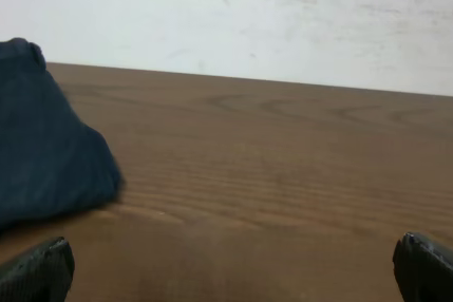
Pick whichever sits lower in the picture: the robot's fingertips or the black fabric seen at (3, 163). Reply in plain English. In the picture, the robot's fingertips appear lower than the black fabric seen at (3, 163).
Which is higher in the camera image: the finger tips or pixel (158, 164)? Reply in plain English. In the camera image, pixel (158, 164) appears higher than the finger tips.
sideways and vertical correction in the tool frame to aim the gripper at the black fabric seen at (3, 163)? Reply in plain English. To center the black fabric seen at (3, 163) on the tool axis, the gripper moves 6.9 inches to the left and 2.5 inches down.
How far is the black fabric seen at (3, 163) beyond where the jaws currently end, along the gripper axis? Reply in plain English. About 5.9 inches, forward only.
